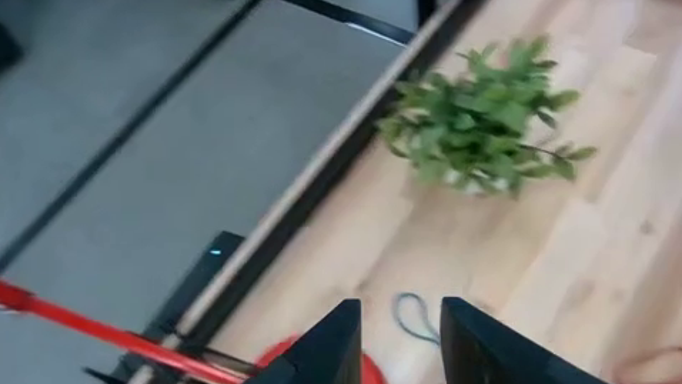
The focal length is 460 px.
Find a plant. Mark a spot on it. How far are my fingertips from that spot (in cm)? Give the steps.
Where the fingertips would meet: pixel (405, 319), depth ≈ 11.0 cm
Plant: pixel (455, 127), depth ≈ 38.5 cm
Forward = object depth - fingertip depth = 38.5 - 11.0 = 27.5 cm
Right of the fingertips ≈ 6.8 cm
Down from the fingertips ≈ -11.2 cm
Distance = √(forward² + right² + down²) = √(27.5² + 6.8² + (-11.2)²) = 30.5 cm
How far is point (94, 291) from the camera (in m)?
1.575
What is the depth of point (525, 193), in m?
0.488
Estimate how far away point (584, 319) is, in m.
0.423
